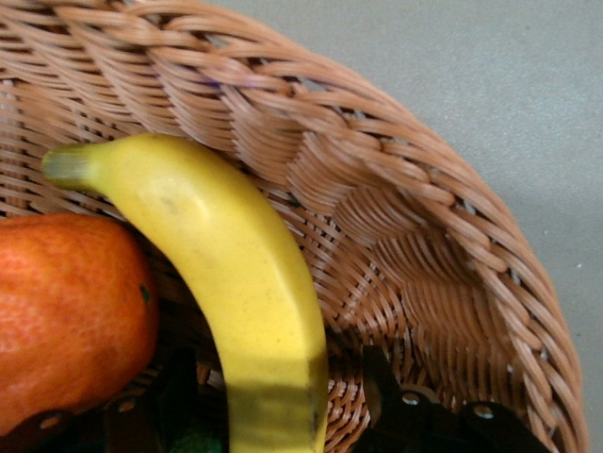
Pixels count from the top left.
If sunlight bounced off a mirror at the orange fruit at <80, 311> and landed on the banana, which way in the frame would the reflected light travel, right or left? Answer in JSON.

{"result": "right"}

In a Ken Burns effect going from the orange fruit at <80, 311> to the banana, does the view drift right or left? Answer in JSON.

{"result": "right"}

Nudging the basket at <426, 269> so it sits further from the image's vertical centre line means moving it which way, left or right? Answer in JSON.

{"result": "right"}

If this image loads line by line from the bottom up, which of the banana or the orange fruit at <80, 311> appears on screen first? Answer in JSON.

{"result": "the orange fruit"}

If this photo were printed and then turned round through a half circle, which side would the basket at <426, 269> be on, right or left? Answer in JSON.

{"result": "left"}

